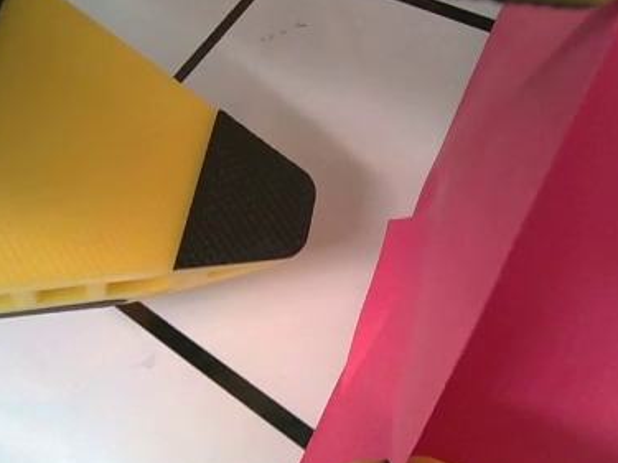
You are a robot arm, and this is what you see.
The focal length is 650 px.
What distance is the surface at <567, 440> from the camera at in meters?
About 0.104 m from the camera.
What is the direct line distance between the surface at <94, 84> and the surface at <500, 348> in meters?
My estimate is 0.082 m.
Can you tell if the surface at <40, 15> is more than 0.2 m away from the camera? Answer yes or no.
no
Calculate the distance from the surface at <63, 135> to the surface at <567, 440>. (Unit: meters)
Somewhere around 0.095 m.
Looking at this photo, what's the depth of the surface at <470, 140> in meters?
Somewhere near 0.134 m.
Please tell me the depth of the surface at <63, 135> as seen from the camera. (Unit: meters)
0.105 m or so.
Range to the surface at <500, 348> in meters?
Close to 0.115 m.
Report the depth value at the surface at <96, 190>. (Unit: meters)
Its depth is about 0.105 m.
